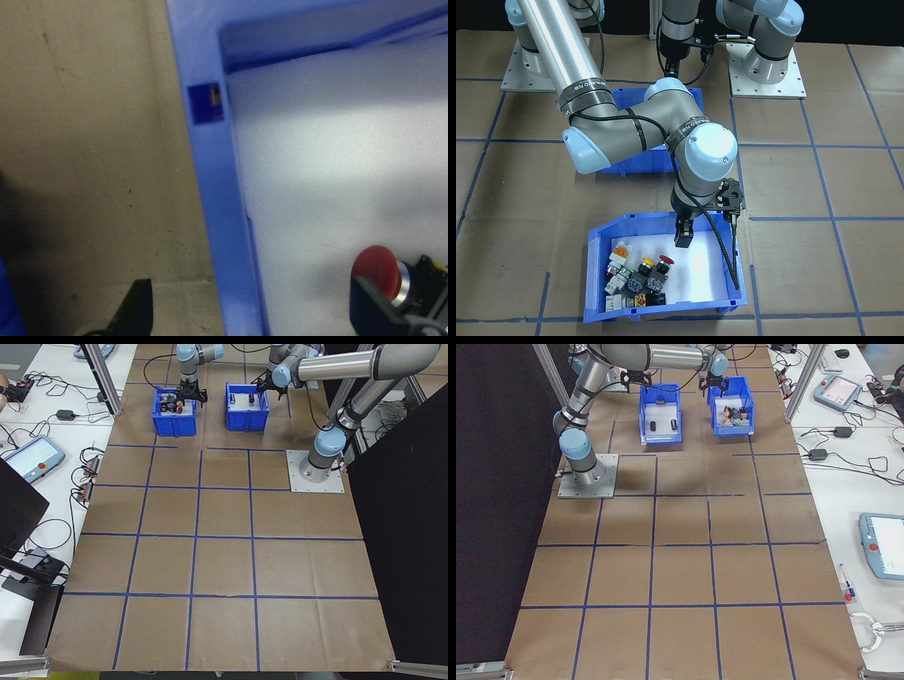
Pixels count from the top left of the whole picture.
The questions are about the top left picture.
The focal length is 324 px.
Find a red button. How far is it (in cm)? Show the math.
Location: (376, 268)
Opposite edges: (358, 255), (400, 281)
Span in pixels = √((400 − 358)² + (281 − 255)²) = 49 px
Actual span ≈ 3.2 cm
Distance = focal length × actual span ÷ span in pixels = 324 × 3.2 ÷ 49 = 21.2 cm
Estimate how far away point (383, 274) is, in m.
0.19
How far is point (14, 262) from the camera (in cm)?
24.2
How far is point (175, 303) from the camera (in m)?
0.25
